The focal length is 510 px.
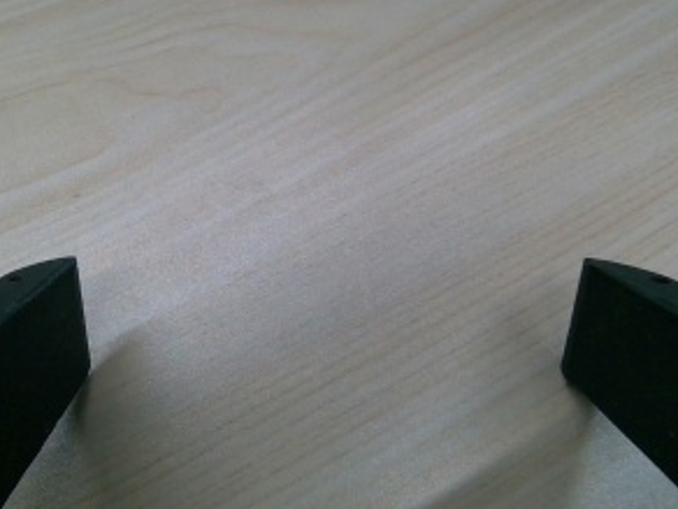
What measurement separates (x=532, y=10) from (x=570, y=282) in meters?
0.115

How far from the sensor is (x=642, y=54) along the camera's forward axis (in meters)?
0.194

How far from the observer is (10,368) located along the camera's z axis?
0.069 m

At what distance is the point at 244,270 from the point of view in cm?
14.4

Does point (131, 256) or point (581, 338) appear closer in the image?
point (581, 338)

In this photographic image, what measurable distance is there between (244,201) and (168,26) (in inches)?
3.45

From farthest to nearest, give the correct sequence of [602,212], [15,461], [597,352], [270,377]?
[602,212] → [270,377] → [597,352] → [15,461]

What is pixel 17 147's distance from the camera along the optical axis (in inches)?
6.21

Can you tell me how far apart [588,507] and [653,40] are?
0.166 m

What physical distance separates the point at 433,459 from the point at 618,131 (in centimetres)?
12.4

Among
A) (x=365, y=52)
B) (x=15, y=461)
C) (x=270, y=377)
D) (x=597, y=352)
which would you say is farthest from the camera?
(x=365, y=52)

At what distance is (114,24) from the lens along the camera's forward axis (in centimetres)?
18.7

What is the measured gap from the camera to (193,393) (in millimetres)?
126

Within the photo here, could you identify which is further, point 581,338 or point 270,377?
point 270,377

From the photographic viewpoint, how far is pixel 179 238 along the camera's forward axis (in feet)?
0.481

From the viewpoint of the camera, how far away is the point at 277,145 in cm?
16.5

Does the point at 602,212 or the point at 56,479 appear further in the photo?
the point at 602,212

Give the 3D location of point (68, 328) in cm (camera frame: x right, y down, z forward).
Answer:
(-5.0, 1.4, 8.8)

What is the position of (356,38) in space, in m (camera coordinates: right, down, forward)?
(0.006, -0.081, 0.191)

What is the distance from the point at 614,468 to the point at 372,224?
8.5 cm

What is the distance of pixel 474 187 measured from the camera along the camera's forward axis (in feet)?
0.533

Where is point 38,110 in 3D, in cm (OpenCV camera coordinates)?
(-10.6, -5.1, 16.5)

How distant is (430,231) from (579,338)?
6.0cm
